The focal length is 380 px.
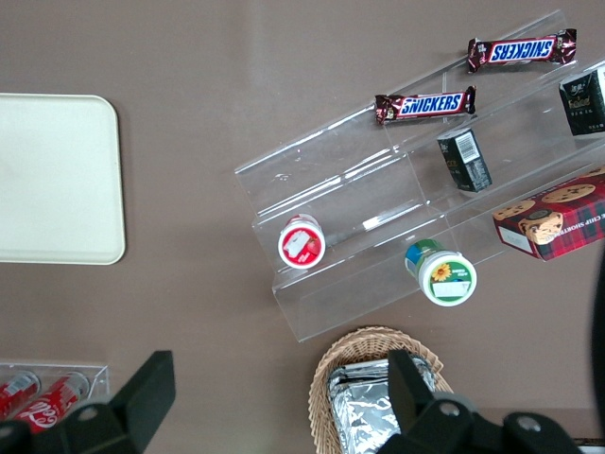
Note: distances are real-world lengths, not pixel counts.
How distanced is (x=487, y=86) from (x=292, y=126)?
287 millimetres

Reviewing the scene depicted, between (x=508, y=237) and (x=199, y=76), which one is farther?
(x=199, y=76)

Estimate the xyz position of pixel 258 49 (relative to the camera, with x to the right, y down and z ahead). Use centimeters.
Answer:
(-7.2, -25.1, 54.2)

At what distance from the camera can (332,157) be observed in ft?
1.834

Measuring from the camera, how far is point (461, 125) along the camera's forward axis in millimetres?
507

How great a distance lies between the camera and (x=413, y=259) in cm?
40.2

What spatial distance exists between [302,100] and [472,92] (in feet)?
0.753

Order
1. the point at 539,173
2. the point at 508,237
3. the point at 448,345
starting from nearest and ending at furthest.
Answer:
the point at 508,237 → the point at 539,173 → the point at 448,345

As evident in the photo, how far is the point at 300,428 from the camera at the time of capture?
64.5 cm

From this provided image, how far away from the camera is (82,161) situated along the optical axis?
574 millimetres

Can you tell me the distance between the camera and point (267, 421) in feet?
2.110

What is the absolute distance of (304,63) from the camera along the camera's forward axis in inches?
21.39

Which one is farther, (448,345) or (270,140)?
(448,345)

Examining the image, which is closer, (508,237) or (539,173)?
(508,237)

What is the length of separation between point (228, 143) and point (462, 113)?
1.089 feet

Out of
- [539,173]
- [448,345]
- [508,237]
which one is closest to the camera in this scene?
[508,237]

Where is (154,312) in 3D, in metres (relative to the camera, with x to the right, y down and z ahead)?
(-0.252, 0.145, 0.616)

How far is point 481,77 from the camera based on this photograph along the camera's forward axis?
21.33 inches

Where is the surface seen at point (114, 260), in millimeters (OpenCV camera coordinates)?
(-306, 58, 597)

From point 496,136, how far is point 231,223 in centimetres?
41.8

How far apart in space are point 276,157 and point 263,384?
0.379 meters

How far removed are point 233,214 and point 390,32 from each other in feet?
1.149

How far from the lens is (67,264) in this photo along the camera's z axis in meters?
0.605
